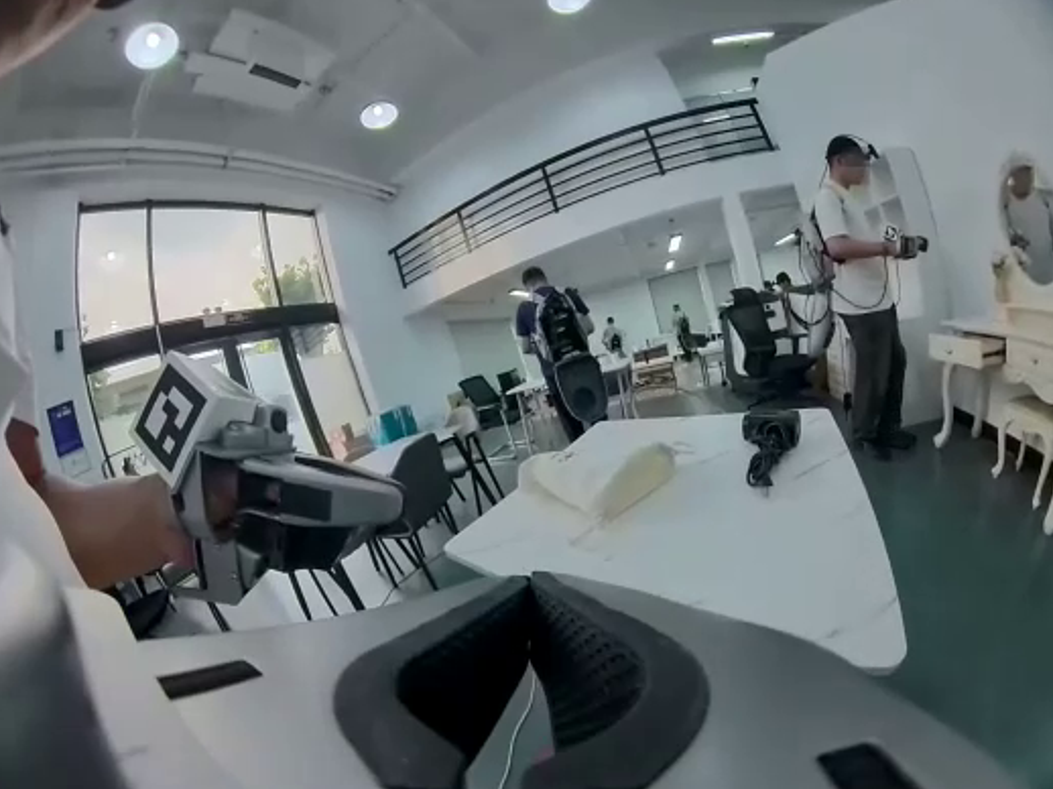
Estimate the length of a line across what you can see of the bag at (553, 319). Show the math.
Physical size ≈ 42.7 cm
Edges: (546, 296), (566, 356)
Size in the image = √((566 - 546)² + (356 - 296)²) = 63 px
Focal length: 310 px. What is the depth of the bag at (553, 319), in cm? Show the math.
Distance from the camera = focal length · physical size / size in the image = 310 · 42.7 / 63 = 210.1 cm
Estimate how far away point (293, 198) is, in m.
3.392
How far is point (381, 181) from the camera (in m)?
4.498
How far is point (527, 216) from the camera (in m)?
4.121
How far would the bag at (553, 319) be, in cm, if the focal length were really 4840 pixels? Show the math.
Distance from the camera = focal length · physical size / size in the image = 4840 · 42.7 / 63 = 3280.4 cm
